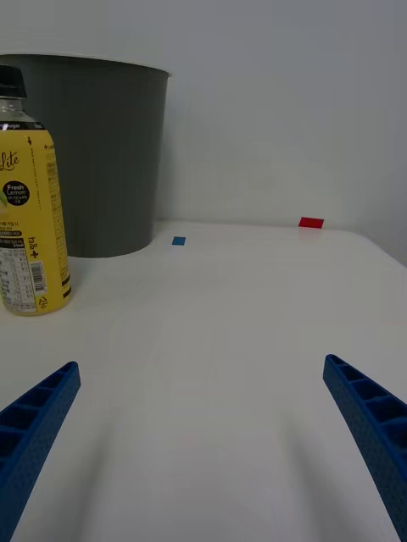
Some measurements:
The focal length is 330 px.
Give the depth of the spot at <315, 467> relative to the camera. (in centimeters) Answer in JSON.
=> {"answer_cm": 19.3}
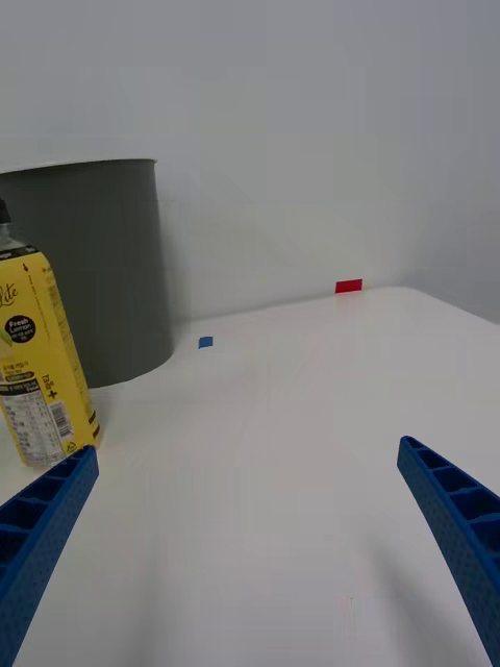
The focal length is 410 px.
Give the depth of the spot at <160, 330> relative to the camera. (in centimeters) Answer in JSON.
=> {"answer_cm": 48.4}
